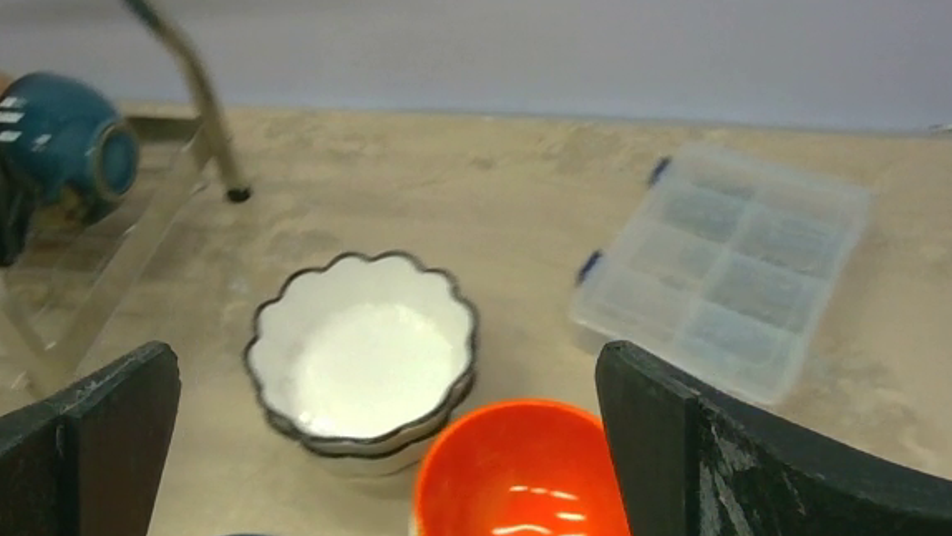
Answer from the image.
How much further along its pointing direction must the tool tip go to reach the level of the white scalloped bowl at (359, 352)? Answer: approx. 17.7 cm
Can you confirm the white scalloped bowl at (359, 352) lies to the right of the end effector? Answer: no
